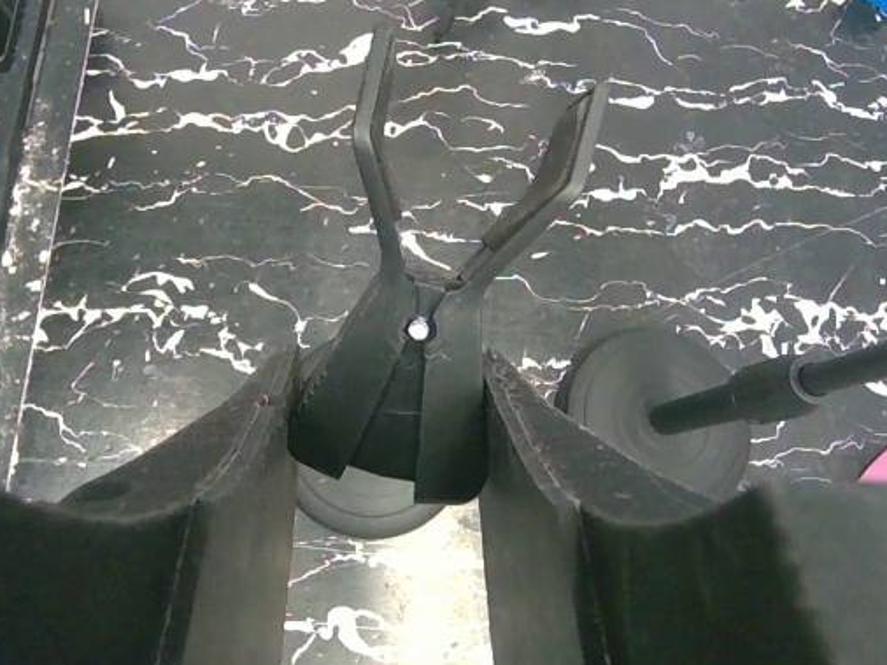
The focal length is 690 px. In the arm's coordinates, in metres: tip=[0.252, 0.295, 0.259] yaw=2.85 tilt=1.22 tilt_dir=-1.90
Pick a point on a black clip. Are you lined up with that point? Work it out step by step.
Black clip: pixel (391, 406)
Spot straight below the gripper: (392, 365)
Gap right in the image ≈ -0.003 m
Gap up in the image ≈ -0.012 m
Image right, in the arm's axes = (cos(yaw), sin(yaw)) = (cos(2.85), sin(2.85)) = (-0.958, 0.287)
Image up, in the arm's axes = (-sin(yaw), cos(yaw)) = (-0.287, -0.958)
Move = gap right * image right + gap up * image up = -0.003 * (-0.958, 0.287) + (-0.012) * (-0.287, -0.958) = (0.006, 0.011) m
Target = tip + move = (0.252, 0.295) + (0.006, 0.011) = (0.258, 0.306) m
Length of the move = sqrt(0.006^2 + 0.011^2) = 0.013 m
Lined up (within 0.02 m)? 0.013 < 0.02, so yes
